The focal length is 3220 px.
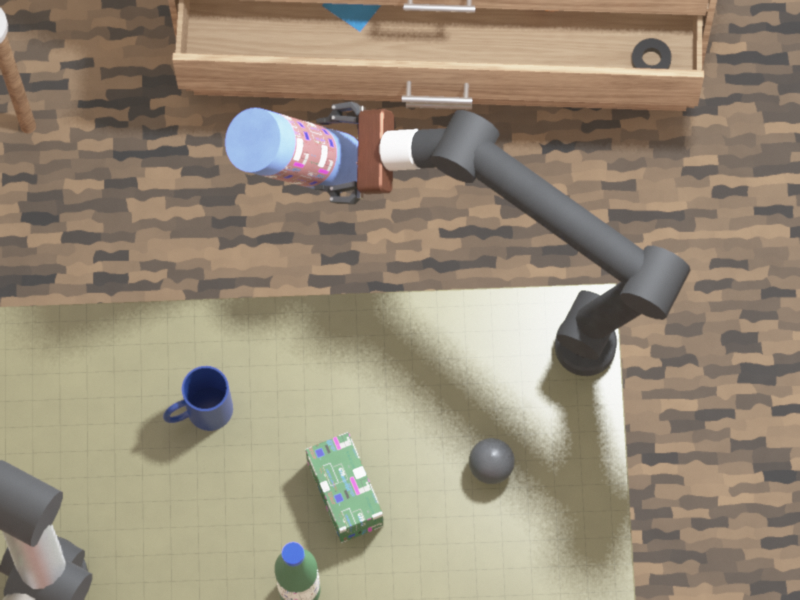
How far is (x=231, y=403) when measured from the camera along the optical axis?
15.346 ft

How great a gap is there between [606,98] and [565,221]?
109.8 centimetres

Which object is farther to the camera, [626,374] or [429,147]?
[626,374]

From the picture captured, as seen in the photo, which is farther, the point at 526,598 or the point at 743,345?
the point at 743,345

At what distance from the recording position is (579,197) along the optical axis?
5699mm

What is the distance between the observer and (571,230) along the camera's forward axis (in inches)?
170.86

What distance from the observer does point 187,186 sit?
18.744 ft

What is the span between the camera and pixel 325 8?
5.485 m

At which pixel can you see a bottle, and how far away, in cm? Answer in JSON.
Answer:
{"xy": [297, 574], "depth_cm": 446.2}

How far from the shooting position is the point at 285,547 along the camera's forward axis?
4415mm

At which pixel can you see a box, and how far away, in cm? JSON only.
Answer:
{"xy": [344, 487], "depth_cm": 460.0}

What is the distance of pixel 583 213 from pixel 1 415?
953 mm

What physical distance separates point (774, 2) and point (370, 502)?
1.635 metres

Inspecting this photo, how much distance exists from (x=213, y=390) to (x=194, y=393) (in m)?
0.028

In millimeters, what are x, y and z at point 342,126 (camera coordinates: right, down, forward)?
(-102, -309, 5745)

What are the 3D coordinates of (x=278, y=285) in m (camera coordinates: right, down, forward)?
(-0.213, -0.025, 5.655)

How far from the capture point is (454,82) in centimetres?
536.7

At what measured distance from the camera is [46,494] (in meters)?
4.218
